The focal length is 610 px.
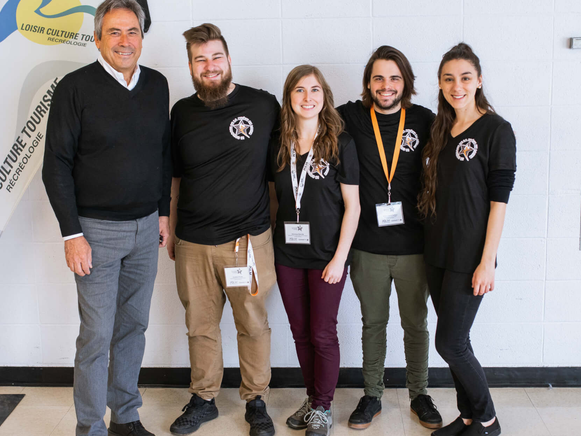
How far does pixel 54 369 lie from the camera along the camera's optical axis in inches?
134

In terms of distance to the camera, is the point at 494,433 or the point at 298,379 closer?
the point at 494,433

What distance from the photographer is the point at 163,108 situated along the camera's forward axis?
2672 mm

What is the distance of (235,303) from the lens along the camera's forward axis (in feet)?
9.33

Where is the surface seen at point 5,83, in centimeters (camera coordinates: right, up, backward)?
(-143, 67, -302)

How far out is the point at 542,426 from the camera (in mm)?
2868

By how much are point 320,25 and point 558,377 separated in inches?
88.6

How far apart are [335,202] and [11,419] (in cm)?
196

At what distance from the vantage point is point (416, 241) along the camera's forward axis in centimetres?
273

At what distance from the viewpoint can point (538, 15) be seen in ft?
9.83

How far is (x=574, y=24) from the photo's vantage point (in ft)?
9.84

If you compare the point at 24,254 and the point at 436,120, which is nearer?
the point at 436,120

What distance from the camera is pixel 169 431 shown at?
289cm

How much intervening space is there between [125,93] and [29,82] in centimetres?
83

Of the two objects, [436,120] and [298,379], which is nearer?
[436,120]

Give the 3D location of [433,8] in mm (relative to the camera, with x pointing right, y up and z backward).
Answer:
(712, 1044, -3009)

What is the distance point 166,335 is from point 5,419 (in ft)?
2.89

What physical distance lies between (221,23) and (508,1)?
4.71ft

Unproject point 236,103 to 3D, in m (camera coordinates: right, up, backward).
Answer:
(-0.24, 0.51, -2.71)

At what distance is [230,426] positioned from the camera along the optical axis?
294 cm

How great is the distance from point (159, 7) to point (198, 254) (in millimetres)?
1296
